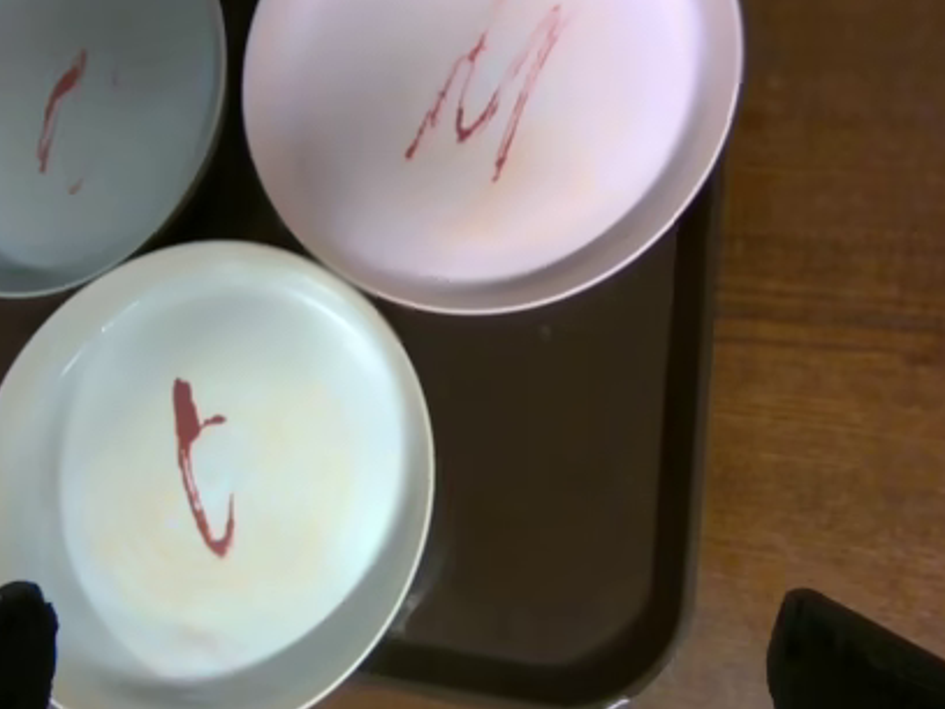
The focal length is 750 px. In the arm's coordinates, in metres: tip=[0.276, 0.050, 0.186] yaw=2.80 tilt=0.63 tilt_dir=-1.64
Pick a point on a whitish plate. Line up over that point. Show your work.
Whitish plate: pixel (202, 492)
Going straight down, the gripper lands at: (512, 533)
Gap right in the picture ≈ -0.122 m
Gap up in the picture ≈ 0.014 m
Picture right, in the arm's axes = (cos(yaw), sin(yaw)) = (cos(2.80), sin(2.80)) = (-0.942, 0.335)
Picture up, in the arm's axes = (-sin(yaw), cos(yaw)) = (-0.335, -0.942)
Move = gap right × picture right + gap up × picture up = -0.122 × (-0.942, 0.335) + 0.014 × (-0.335, -0.942) = (0.110, -0.054) m
Target = tip + move = (0.276, 0.050) + (0.110, -0.054) = (0.386, -0.004) m
Length of the move = √(0.110² + (-0.054)²) = 0.123 m
Already lined up (within 0.02 m)? 0.123 ≥ 0.02, so no
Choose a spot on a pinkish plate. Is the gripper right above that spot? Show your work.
Pinkish plate: pixel (489, 110)
Going straight down, the gripper lands at: (512, 533)
Gap right in the picture ≈ -0.004 m
Gap up in the picture ≈ 0.164 m
Picture right, in the arm's axes = (cos(yaw), sin(yaw)) = (cos(2.80), sin(2.80)) = (-0.942, 0.335)
Picture up, in the arm's axes = (-sin(yaw), cos(yaw)) = (-0.335, -0.942)
Move = gap right × picture right + gap up × picture up = -0.004 × (-0.942, 0.335) + 0.164 × (-0.335, -0.942) = (-0.051, -0.156) m
Target = tip + move = (0.276, 0.050) + (-0.051, -0.156) = (0.225, -0.106) m
Length of the move = √((-0.051)² + (-0.156)²) = 0.164 m
Lined up (within 0.02 m)? 0.164 ≥ 0.02, so no
